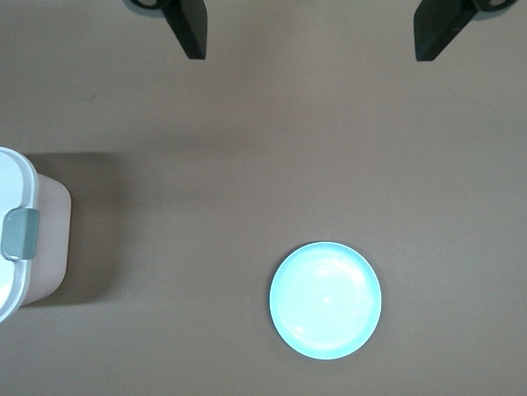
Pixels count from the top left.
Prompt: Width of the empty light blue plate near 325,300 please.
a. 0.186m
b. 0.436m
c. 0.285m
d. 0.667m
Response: a. 0.186m

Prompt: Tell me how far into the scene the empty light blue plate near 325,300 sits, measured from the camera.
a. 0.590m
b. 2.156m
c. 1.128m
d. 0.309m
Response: a. 0.590m

